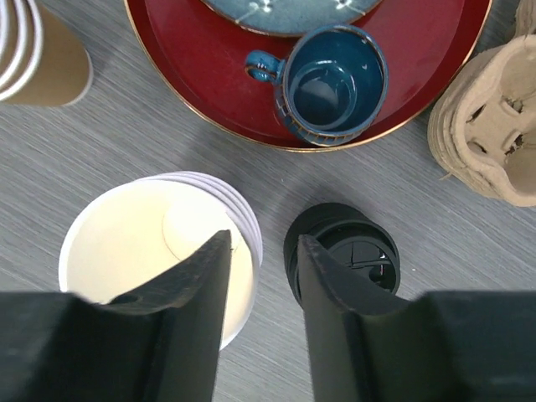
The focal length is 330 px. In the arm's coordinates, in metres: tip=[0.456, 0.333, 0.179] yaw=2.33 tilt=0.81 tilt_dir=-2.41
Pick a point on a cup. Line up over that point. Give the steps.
Cup: pixel (54, 77)
Going straight down, the gripper lands at: (260, 208)
Gap right in the picture: about -0.147 m
Gap up in the picture: about 0.098 m
Picture right, in the arm's axes = (cos(yaw), sin(yaw)) = (cos(2.33), sin(2.33)) = (-0.688, 0.725)
Picture up, in the arm's axes = (-sin(yaw), cos(yaw)) = (-0.725, -0.688)
Move = gap right * picture right + gap up * picture up = -0.147 * (-0.688, 0.725) + 0.098 * (-0.725, -0.688) = (0.030, -0.174) m
New position = tip + move = (0.456, 0.333) + (0.030, -0.174) = (0.486, 0.159) m
Length of the move = sqrt(0.030^2 + (-0.174)^2) = 0.177 m
Already lined up (within 0.02 m)? 0.177 >= 0.02, so no
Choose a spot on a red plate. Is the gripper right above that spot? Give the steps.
Red plate: pixel (427, 38)
Going straight down, the gripper lands at: (260, 208)
Gap right in the picture: about 0.146 m
Gap up in the picture: about 0.154 m
Picture right, in the arm's axes = (cos(yaw), sin(yaw)) = (cos(2.33), sin(2.33)) = (-0.688, 0.725)
Picture up, in the arm's axes = (-sin(yaw), cos(yaw)) = (-0.725, -0.688)
Move = gap right * picture right + gap up * picture up = 0.146 * (-0.688, 0.725) + 0.154 * (-0.725, -0.688) = (-0.212, 0.000) m
New position = tip + move = (0.456, 0.333) + (-0.212, 0.000) = (0.244, 0.333) m
Length of the move = sqrt((-0.212)^2 + 0.000^2) = 0.212 m
Lined up (within 0.02 m)? 0.212 >= 0.02, so no
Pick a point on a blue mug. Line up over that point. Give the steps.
Blue mug: pixel (332, 81)
Going straight down, the gripper lands at: (260, 208)
Gap right in the picture: about 0.061 m
Gap up in the picture: about 0.113 m
Picture right, in the arm's axes = (cos(yaw), sin(yaw)) = (cos(2.33), sin(2.33)) = (-0.688, 0.725)
Picture up, in the arm's axes = (-sin(yaw), cos(yaw)) = (-0.725, -0.688)
Move = gap right * picture right + gap up * picture up = 0.061 * (-0.688, 0.725) + 0.113 * (-0.725, -0.688) = (-0.124, -0.034) m
New position = tip + move = (0.456, 0.333) + (-0.124, -0.034) = (0.332, 0.299) m
Length of the move = sqrt((-0.124)^2 + (-0.034)^2) = 0.129 m
Already lined up (within 0.02 m)? 0.129 >= 0.02, so no
